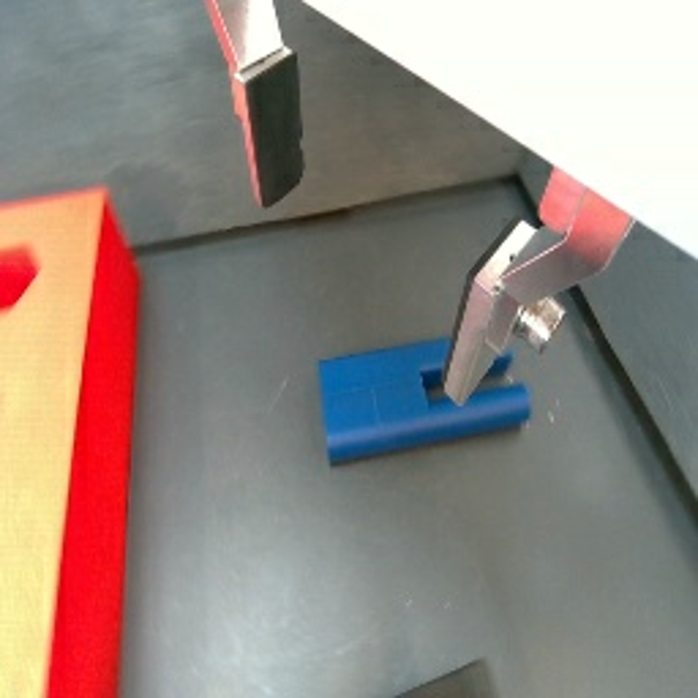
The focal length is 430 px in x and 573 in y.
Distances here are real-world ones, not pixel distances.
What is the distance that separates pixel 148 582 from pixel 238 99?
0.503 ft

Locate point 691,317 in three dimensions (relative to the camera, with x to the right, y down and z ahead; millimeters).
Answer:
(168, -11, 202)

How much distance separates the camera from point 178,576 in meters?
0.184

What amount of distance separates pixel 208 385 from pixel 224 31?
0.138m

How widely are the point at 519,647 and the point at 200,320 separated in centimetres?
20.0

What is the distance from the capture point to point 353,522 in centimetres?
19.4

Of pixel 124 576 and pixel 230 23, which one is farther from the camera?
pixel 124 576

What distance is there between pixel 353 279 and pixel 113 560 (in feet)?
0.539

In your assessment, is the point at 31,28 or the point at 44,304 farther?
the point at 31,28

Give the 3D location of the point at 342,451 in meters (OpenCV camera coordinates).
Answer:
(0.001, 0.036, 0.198)

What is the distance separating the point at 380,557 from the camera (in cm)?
18.7

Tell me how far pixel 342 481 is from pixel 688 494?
159mm

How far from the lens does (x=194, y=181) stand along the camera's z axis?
260 mm

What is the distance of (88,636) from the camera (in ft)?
0.496

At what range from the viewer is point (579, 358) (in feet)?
0.762

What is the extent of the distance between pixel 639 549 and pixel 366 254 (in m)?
0.180

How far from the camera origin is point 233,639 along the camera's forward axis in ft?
0.570

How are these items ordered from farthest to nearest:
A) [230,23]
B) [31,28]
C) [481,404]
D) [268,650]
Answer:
[31,28], [481,404], [268,650], [230,23]

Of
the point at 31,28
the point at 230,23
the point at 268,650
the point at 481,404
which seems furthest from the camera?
the point at 31,28

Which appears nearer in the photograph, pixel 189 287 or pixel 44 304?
pixel 44 304

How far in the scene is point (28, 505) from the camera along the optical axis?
148 millimetres

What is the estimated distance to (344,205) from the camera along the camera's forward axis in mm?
275

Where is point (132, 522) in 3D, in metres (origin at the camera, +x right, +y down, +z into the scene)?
(-0.096, 0.060, 0.195)
